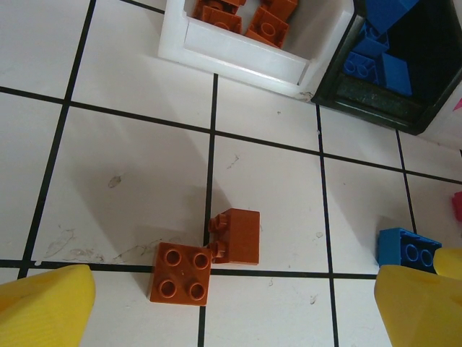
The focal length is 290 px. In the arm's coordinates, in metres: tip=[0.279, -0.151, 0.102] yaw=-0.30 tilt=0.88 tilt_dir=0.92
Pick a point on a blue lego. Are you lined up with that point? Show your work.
Blue lego: pixel (406, 249)
Where the gripper would land if it went straight down: (182, 279)
Gap right in the image ≈ 0.175 m
Gap up in the image ≈ 0.022 m
Image right, in the arm's axes = (cos(yaw), sin(yaw)) = (cos(-0.30), sin(-0.30)) = (0.955, -0.296)
Image up, in the arm's axes = (-sin(yaw), cos(yaw)) = (0.296, 0.955)
Move = gap right · image right + gap up · image up = 0.175 · (0.955, -0.296) + 0.022 · (0.296, 0.955) = (0.174, -0.031) m
Target = tip + move = (0.279, -0.151) + (0.174, -0.031) = (0.453, -0.182) m
Length of the move = √(0.174² + (-0.031)²) = 0.177 m
Lined up (within 0.02 m)? 0.177 ≥ 0.02, so no
